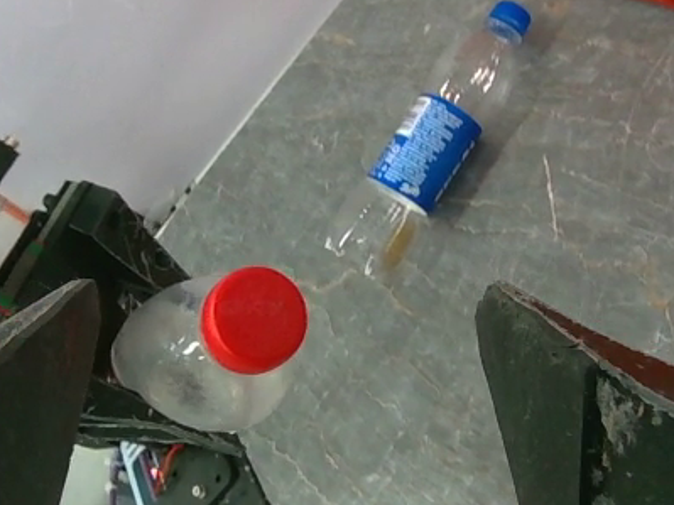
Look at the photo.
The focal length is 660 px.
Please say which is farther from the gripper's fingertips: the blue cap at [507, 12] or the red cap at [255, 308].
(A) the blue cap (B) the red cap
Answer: (A) the blue cap
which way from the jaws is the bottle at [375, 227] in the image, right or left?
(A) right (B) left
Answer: (A) right
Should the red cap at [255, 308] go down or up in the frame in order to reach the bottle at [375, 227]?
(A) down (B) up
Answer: (B) up
